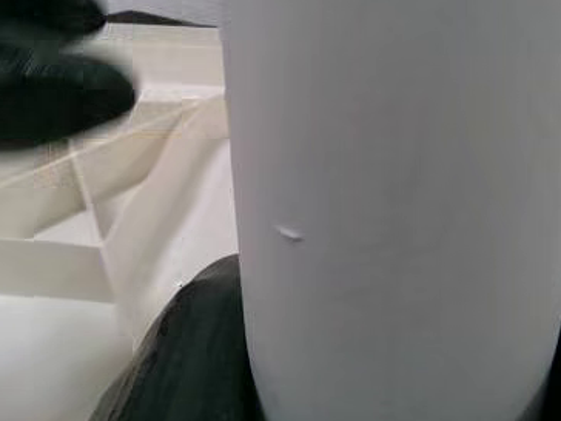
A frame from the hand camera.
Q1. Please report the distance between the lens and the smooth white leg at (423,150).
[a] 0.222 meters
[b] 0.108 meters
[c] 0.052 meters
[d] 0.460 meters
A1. [c] 0.052 meters

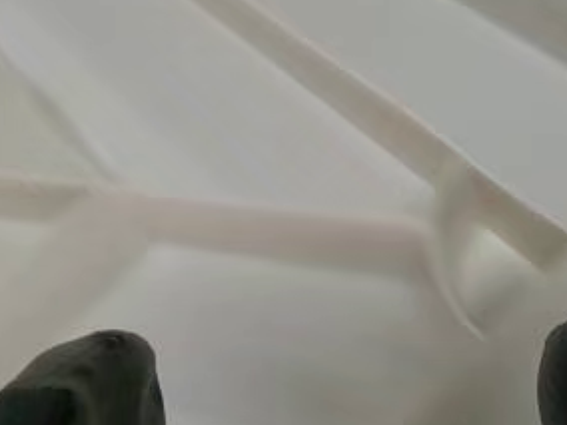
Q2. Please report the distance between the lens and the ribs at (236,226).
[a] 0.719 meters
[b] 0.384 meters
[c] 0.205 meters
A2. [c] 0.205 meters

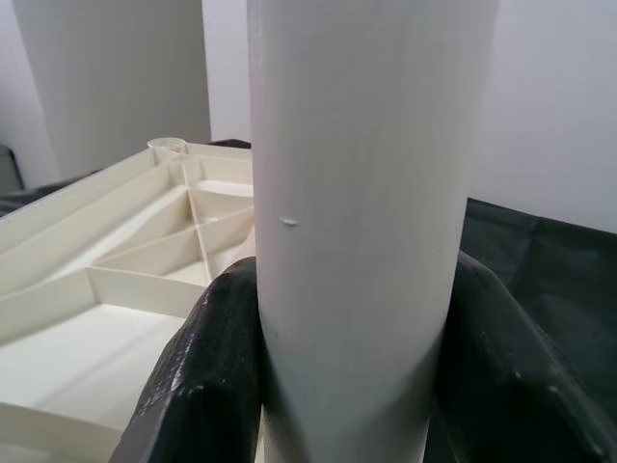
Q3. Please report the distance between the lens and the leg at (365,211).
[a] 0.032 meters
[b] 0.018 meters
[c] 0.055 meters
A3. [c] 0.055 meters

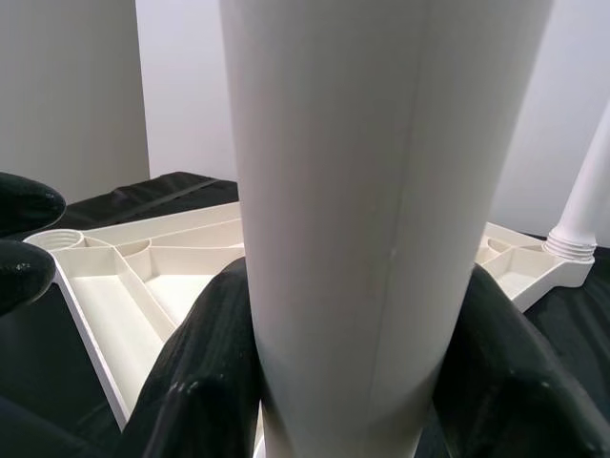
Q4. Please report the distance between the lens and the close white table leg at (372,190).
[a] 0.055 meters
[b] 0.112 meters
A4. [a] 0.055 meters

